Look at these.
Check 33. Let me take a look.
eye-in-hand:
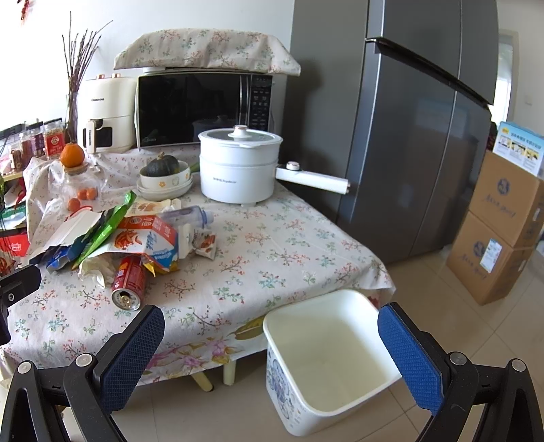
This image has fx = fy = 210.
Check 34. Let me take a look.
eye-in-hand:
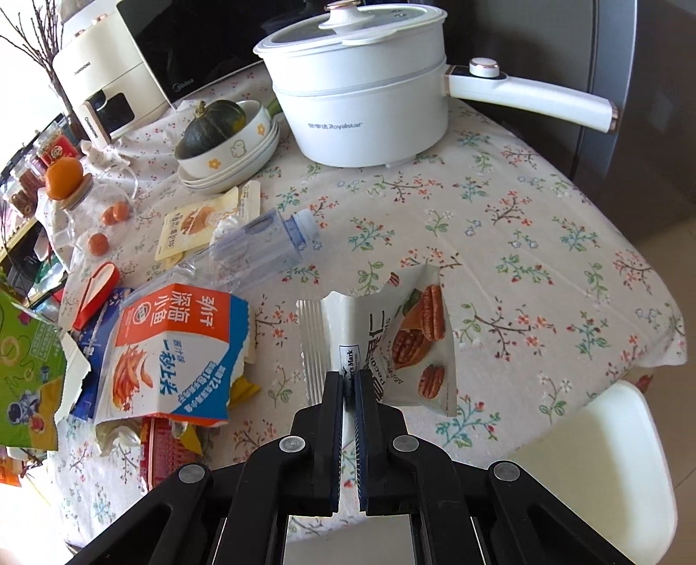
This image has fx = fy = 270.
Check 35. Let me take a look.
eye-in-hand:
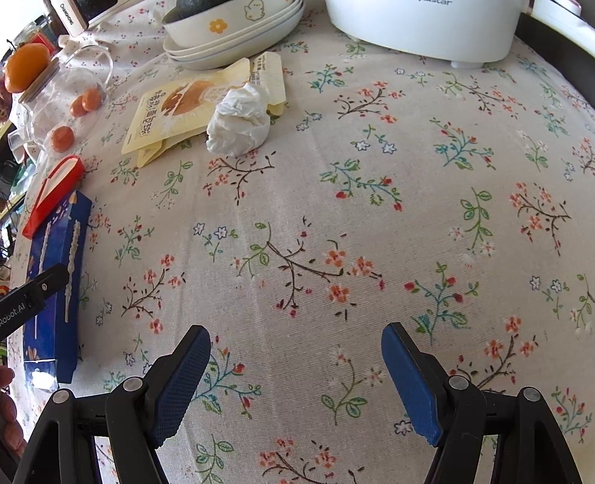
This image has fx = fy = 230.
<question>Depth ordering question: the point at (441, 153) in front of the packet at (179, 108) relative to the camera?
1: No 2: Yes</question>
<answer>2: Yes</answer>
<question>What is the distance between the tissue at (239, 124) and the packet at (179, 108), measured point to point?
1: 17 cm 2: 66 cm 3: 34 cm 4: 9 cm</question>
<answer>4: 9 cm</answer>
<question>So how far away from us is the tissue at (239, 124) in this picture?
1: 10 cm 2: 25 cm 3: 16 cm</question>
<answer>3: 16 cm</answer>
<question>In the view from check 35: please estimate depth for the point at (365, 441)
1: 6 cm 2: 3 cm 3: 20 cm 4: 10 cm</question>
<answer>4: 10 cm</answer>
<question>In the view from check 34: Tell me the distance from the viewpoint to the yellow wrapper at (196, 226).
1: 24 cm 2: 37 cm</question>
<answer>2: 37 cm</answer>
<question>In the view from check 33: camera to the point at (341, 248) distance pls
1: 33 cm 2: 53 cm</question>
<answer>2: 53 cm</answer>
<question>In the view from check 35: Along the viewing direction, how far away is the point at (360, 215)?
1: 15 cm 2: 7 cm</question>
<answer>1: 15 cm</answer>
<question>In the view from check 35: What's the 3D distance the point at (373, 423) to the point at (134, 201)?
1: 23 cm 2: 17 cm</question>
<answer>1: 23 cm</answer>
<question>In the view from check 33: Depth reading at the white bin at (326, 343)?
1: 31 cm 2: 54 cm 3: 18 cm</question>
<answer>2: 54 cm</answer>
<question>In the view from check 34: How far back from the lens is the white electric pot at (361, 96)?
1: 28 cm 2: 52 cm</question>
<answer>1: 28 cm</answer>
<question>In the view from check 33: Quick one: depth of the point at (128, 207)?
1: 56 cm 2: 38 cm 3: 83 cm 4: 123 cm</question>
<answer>2: 38 cm</answer>
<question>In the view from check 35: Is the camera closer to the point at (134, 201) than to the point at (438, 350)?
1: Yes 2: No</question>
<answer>2: No</answer>
